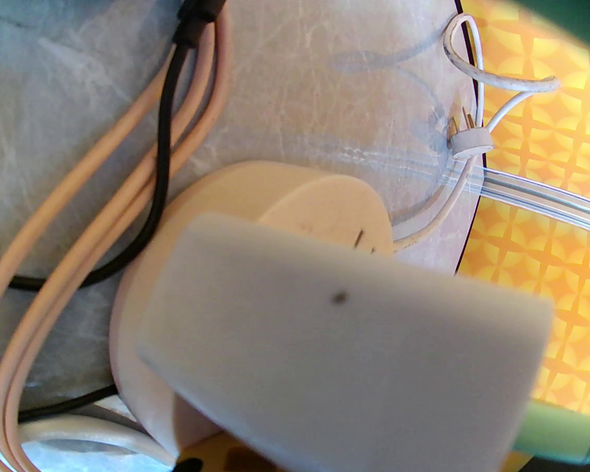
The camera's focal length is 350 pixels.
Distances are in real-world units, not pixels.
Measured point to point, the point at (211,143) and the point at (440,230) are 264 mm apart.
Seen from the camera, the point at (211,143) lies at a depth of 88 mm.
The z-distance from the camera to the point at (124,269) is 76 mm.
